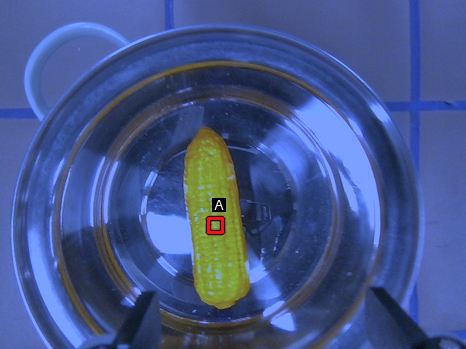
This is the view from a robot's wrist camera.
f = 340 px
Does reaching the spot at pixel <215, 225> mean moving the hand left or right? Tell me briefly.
Left, I think.
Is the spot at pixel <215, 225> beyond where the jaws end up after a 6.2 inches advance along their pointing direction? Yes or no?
No
